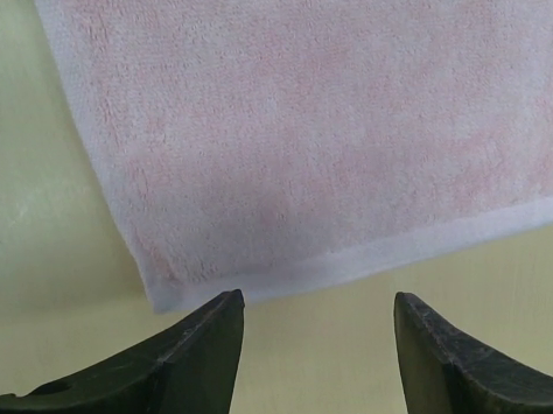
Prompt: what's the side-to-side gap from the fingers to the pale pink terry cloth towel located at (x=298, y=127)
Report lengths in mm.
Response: 8 mm left

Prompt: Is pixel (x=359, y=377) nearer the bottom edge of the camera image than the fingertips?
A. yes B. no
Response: A

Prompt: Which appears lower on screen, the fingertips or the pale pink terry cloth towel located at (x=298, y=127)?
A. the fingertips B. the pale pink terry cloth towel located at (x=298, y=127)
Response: A

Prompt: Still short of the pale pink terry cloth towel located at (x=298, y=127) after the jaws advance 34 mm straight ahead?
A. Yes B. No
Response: A

